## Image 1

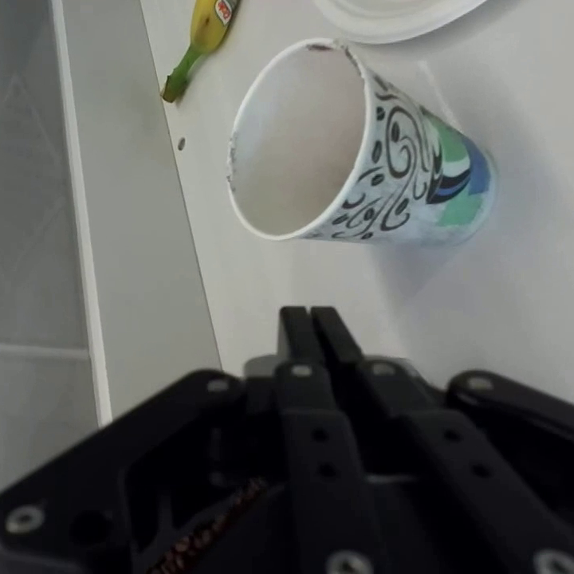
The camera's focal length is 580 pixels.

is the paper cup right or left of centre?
right
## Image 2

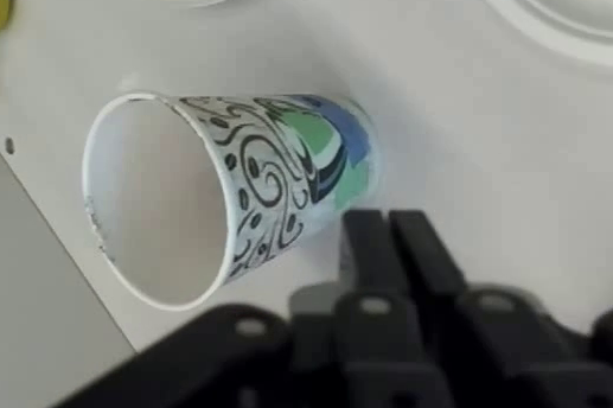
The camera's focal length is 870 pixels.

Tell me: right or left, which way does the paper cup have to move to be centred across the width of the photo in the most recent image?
right
